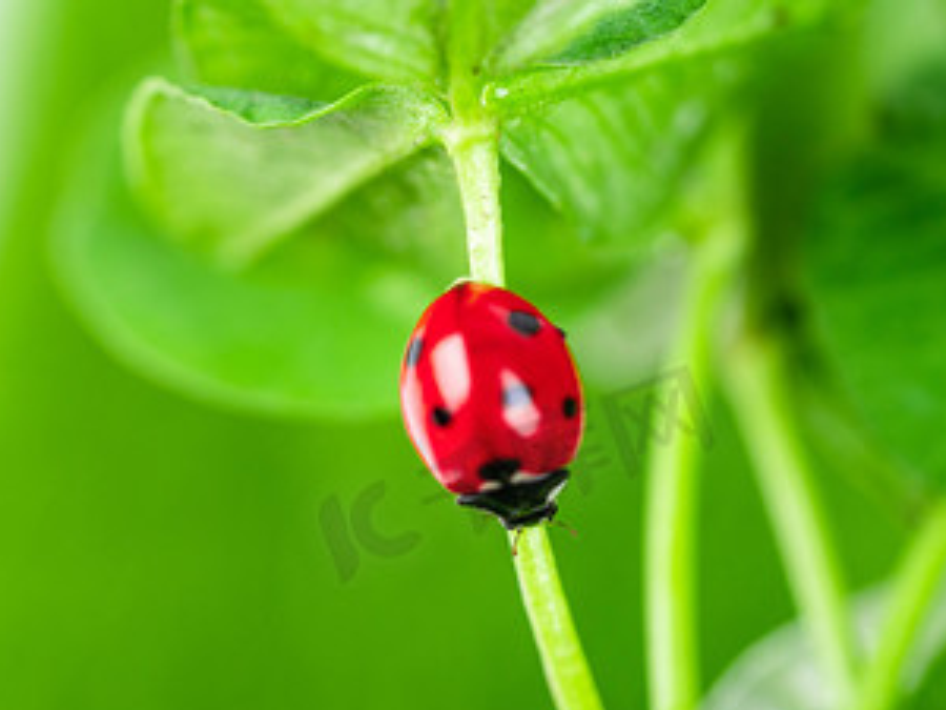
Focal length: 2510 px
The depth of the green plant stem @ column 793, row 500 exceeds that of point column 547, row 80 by 2 cm.
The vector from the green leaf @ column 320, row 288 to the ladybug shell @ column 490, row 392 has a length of 3 cm.
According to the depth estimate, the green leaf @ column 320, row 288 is 8 cm from the camera.
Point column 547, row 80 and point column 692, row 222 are 2 cm apart.
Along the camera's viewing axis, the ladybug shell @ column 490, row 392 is 6 cm out.
